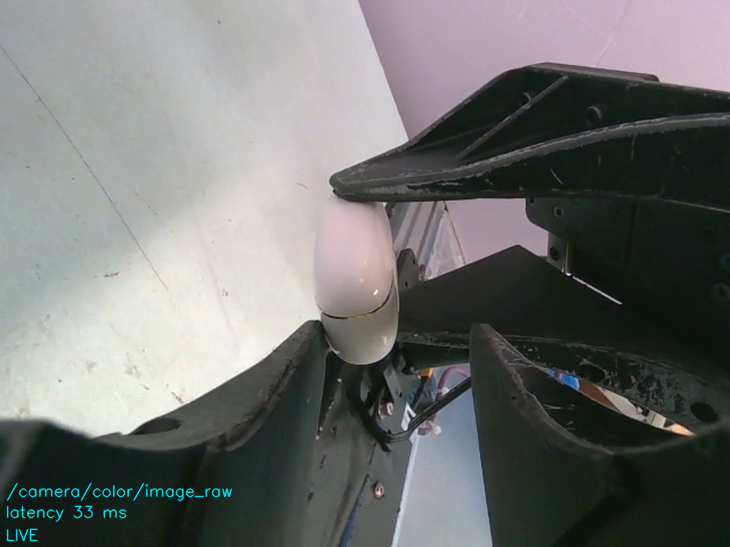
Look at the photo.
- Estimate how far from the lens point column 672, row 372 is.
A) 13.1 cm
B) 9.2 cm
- A) 13.1 cm
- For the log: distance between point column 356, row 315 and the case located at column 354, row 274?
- 1.1 cm
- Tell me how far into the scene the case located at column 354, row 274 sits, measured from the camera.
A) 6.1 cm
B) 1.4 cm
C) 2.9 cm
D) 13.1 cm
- D) 13.1 cm
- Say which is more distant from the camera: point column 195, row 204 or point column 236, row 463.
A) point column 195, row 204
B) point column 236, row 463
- A) point column 195, row 204
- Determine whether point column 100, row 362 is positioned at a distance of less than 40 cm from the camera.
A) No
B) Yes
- B) Yes
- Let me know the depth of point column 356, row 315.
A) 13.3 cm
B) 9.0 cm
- A) 13.3 cm
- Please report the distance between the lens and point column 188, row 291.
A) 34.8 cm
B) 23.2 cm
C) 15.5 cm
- B) 23.2 cm
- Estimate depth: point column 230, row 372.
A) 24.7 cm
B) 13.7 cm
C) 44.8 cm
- A) 24.7 cm
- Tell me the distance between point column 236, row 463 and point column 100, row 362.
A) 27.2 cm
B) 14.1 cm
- B) 14.1 cm
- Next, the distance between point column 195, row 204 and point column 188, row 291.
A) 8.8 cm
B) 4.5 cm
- B) 4.5 cm
